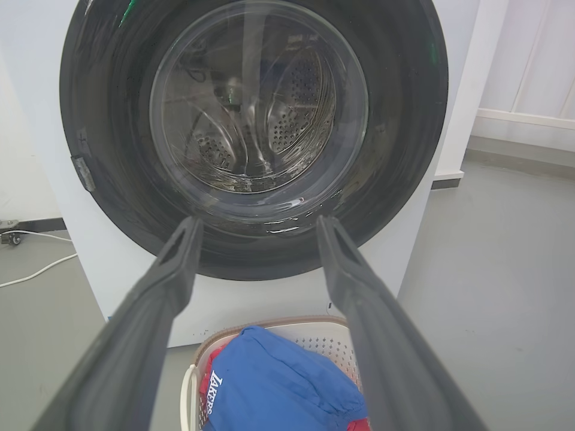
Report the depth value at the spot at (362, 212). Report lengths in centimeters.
46.5
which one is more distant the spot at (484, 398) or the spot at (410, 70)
spot at (484, 398)
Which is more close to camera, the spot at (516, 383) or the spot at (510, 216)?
spot at (516, 383)
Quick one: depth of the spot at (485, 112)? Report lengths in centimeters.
163.6
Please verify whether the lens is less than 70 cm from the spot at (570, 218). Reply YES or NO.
NO.
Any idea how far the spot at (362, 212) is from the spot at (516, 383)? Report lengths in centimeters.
49.8
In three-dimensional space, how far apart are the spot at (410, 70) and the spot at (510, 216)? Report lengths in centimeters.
102.5
